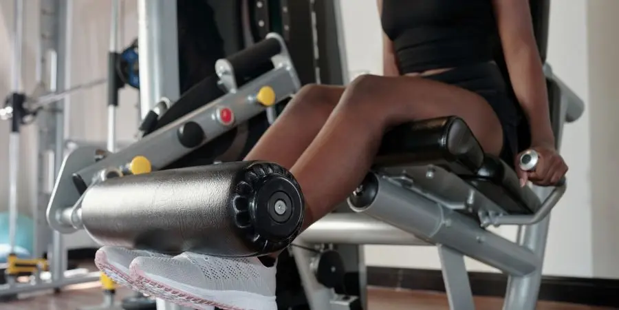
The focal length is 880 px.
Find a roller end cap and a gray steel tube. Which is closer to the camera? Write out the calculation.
Roller end cap: at (269, 207), depth ≈ 123.0 cm
Gray steel tube: at (441, 226), depth ≈ 179.3 cm
Depths: 123.0 < 179.3
Answer: roller end cap
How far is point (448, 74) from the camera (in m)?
1.877
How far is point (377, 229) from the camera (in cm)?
195.1
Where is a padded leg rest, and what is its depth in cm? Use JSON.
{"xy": [199, 209], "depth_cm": 126.1}
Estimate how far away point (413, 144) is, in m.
1.545
